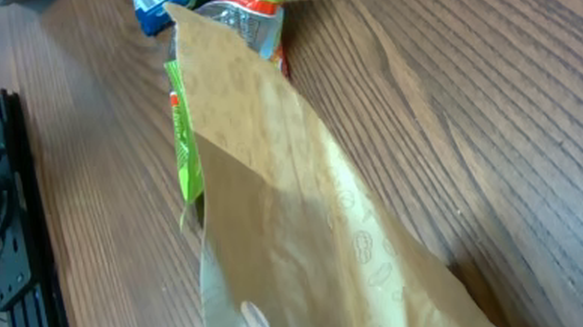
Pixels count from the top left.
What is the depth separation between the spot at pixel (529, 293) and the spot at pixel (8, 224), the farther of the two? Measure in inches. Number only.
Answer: 9.5
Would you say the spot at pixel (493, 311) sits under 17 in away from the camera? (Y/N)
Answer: Y
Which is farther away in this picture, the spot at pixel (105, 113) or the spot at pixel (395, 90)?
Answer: spot at pixel (105, 113)
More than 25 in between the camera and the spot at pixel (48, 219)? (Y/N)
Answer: N
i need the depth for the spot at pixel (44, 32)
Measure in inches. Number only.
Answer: 22.6
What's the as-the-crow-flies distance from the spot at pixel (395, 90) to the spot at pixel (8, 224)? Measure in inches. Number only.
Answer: 15.5
